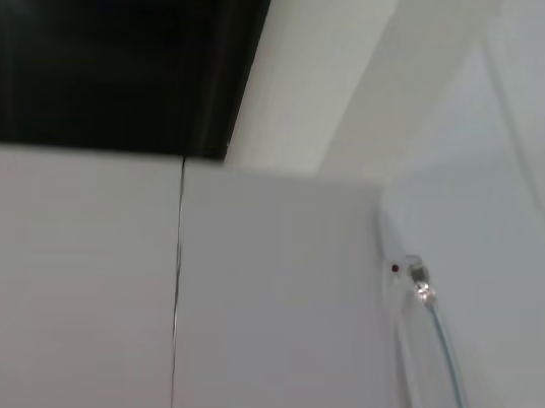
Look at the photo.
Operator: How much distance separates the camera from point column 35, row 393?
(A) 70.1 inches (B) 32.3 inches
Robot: (B)
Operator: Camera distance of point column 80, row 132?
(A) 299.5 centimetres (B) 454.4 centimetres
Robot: (A)
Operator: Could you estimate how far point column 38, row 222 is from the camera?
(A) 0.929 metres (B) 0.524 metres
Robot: (A)
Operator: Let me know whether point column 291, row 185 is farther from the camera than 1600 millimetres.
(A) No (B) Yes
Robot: (A)
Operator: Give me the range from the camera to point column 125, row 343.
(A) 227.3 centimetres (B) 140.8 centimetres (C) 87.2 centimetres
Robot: (C)
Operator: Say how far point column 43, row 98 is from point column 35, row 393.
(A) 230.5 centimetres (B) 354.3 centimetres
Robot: (A)
